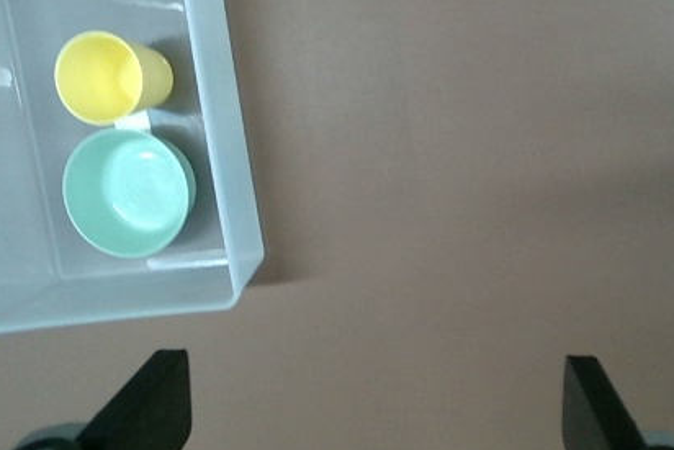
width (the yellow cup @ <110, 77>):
90 millimetres
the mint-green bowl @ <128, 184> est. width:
118 millimetres
